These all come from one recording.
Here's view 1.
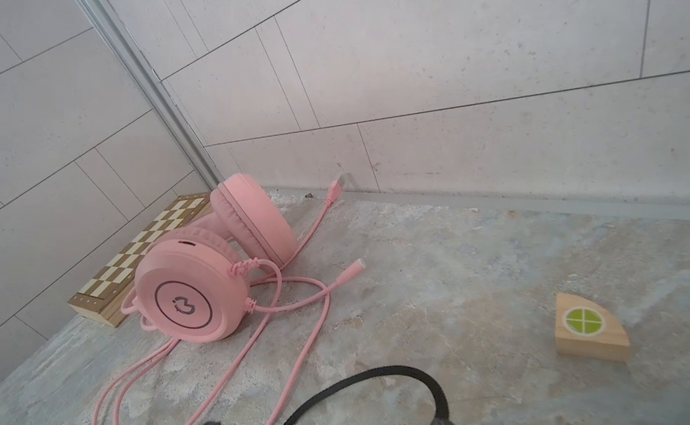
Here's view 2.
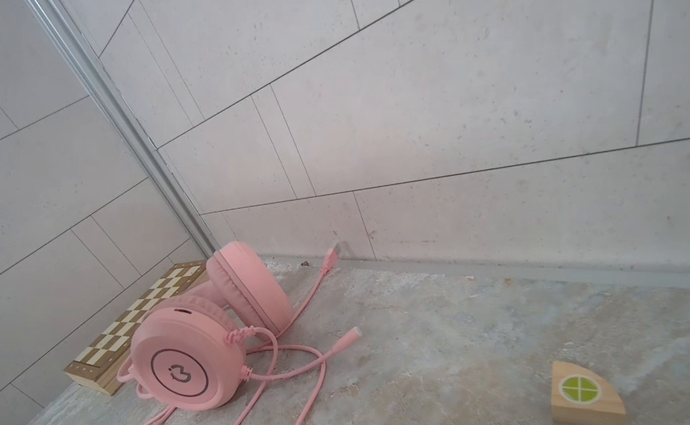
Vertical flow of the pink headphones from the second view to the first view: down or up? up
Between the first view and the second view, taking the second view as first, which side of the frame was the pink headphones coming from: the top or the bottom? the bottom
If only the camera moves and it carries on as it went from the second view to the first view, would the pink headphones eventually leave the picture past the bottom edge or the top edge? the top edge
